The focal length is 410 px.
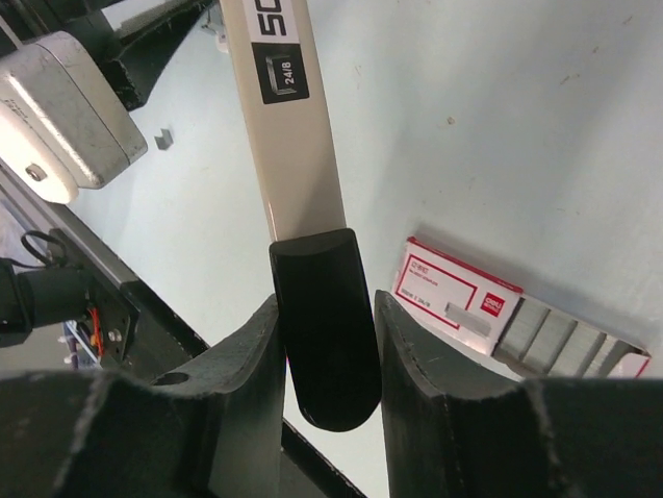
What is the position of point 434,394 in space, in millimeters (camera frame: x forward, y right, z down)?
(59, 15, 21)

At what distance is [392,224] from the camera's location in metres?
0.246

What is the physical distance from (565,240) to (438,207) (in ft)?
0.217

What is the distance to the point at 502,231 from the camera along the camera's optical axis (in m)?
0.209

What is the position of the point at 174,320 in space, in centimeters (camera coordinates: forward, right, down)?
(39.5, -15.2, 6.9)

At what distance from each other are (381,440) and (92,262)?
1.246 ft

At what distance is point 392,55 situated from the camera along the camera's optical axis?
0.776 feet

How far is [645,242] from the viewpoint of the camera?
0.175 meters

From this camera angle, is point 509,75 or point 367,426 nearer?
point 509,75

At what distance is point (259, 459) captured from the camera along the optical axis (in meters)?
0.086

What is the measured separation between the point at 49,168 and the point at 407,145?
175 millimetres

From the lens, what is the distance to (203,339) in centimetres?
36.9

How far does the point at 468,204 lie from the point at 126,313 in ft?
1.180

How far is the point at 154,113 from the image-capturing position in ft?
1.235

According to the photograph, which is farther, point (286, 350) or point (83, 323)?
point (83, 323)

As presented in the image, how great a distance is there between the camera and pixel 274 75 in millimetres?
116

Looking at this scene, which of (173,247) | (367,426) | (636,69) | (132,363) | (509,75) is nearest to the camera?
(636,69)

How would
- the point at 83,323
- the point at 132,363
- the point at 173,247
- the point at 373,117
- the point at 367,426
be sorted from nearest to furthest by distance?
the point at 373,117 < the point at 367,426 < the point at 173,247 < the point at 132,363 < the point at 83,323

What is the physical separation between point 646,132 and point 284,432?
11.76 inches

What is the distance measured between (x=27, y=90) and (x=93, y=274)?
0.392 m

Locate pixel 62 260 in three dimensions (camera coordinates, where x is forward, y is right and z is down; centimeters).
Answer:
(49.1, -32.4, 1.5)

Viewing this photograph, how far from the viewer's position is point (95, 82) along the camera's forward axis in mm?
125

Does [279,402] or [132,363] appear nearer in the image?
[279,402]
